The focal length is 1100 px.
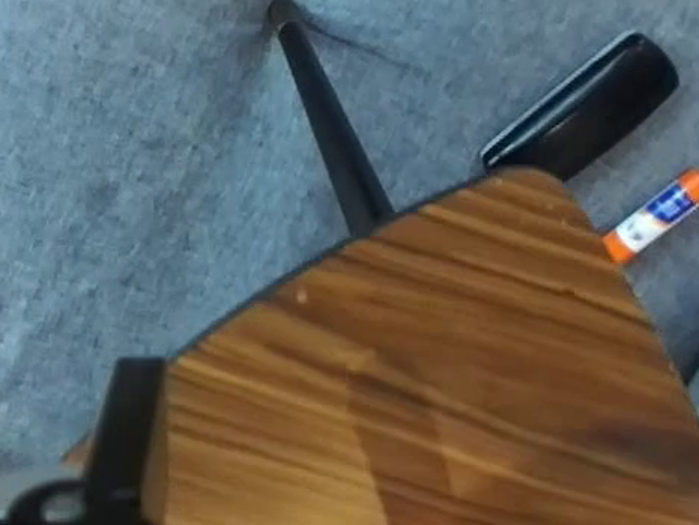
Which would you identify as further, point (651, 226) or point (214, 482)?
point (651, 226)

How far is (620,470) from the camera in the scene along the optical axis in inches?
17.02

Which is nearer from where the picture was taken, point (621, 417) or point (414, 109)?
point (621, 417)

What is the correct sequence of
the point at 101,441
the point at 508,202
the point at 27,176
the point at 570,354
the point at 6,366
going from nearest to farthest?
the point at 101,441 < the point at 508,202 < the point at 570,354 < the point at 27,176 < the point at 6,366

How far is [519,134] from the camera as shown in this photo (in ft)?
2.91

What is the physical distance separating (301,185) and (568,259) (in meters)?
0.50

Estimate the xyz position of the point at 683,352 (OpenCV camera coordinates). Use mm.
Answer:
(296, 81, 1014)

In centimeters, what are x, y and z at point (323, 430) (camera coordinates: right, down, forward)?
(-1.0, 6.0, 39.2)

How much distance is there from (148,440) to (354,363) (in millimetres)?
258

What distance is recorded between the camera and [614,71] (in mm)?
865

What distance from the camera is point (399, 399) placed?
1.298 ft

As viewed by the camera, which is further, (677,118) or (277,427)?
(677,118)

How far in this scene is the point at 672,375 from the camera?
421mm

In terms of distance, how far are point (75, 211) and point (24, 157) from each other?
0.191 feet

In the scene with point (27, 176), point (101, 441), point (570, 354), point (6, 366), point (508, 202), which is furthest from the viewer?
point (6, 366)

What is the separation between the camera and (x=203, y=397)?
376 mm

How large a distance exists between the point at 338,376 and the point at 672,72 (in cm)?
57.3

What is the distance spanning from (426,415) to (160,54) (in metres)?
0.50

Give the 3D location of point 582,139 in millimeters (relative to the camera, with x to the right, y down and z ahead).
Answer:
(180, -96, 883)

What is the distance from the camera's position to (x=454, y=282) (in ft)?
1.26

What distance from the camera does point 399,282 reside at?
0.38 m

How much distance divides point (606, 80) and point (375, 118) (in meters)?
0.18

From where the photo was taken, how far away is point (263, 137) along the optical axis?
865 millimetres
